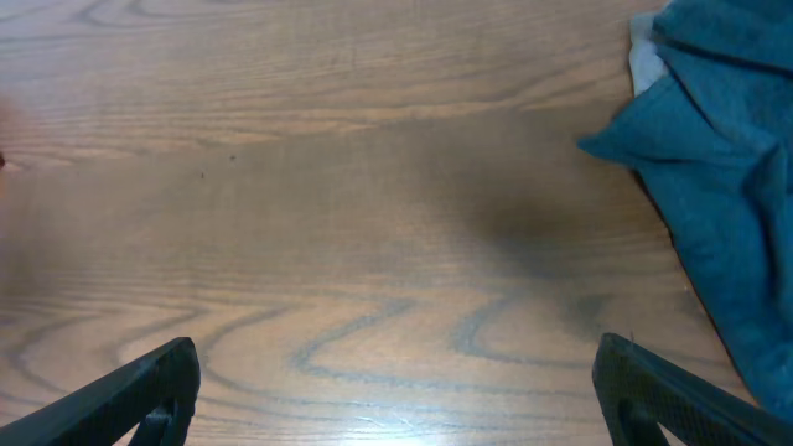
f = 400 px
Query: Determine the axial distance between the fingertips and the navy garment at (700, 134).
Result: 10.2 inches forward.
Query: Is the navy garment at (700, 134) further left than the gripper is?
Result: no
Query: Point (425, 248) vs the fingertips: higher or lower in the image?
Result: Higher.
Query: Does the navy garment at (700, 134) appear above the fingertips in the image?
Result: Yes.
